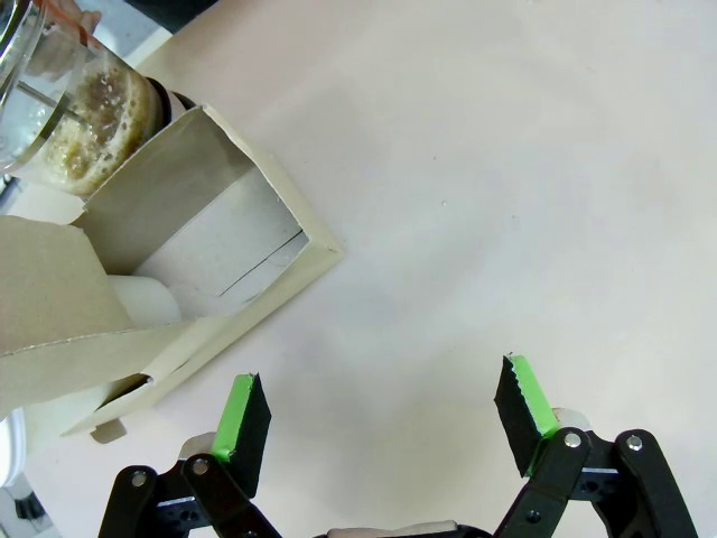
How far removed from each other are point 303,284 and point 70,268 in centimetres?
13.0

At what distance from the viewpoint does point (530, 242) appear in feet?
0.750

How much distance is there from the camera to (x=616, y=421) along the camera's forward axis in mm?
213

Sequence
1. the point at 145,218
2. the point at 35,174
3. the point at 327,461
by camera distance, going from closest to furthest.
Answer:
1. the point at 35,174
2. the point at 145,218
3. the point at 327,461

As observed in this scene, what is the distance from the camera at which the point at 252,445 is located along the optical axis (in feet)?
0.362

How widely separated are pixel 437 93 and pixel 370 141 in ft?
0.181

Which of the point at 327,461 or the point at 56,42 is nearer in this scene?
the point at 56,42

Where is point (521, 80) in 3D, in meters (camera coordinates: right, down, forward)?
(0.109, -0.130, 0.234)

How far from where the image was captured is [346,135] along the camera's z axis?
0.817 feet

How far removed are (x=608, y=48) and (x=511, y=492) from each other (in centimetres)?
31.7

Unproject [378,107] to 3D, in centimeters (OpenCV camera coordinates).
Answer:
(1.3, -10.8, 24.7)

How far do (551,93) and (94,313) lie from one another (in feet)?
0.933

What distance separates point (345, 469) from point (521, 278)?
0.525ft

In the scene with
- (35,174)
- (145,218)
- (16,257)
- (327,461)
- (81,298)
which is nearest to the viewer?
(16,257)

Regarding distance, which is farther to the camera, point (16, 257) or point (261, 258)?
point (261, 258)

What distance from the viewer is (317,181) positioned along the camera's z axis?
9.86 inches

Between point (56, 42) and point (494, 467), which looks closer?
point (56, 42)

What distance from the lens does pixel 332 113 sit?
9.90 inches

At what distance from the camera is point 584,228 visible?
0.734 ft

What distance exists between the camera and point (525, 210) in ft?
0.755

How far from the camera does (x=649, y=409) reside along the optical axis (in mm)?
209

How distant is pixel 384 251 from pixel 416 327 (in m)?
0.049

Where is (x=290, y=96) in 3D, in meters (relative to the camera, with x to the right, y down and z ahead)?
(-0.046, -0.121, 0.257)
